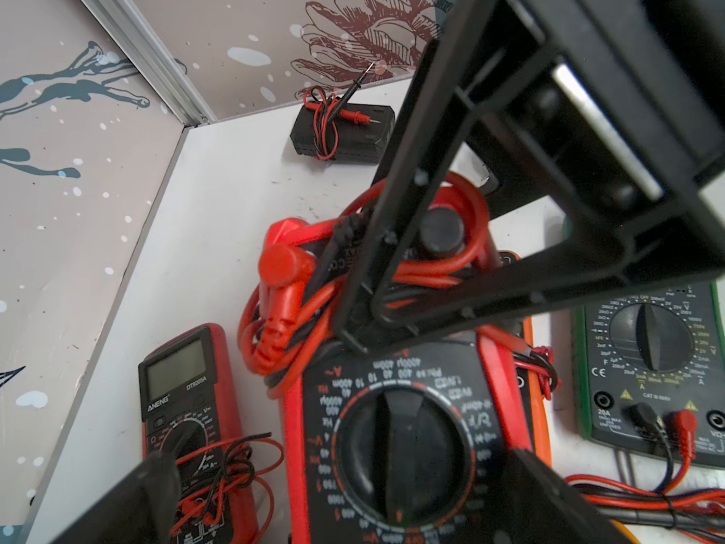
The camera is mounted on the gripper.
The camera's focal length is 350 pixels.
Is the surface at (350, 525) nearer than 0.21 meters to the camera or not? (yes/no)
yes
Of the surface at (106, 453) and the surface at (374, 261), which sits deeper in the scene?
the surface at (106, 453)
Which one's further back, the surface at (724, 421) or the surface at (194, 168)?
the surface at (194, 168)
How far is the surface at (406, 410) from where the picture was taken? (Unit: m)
about 0.098 meters
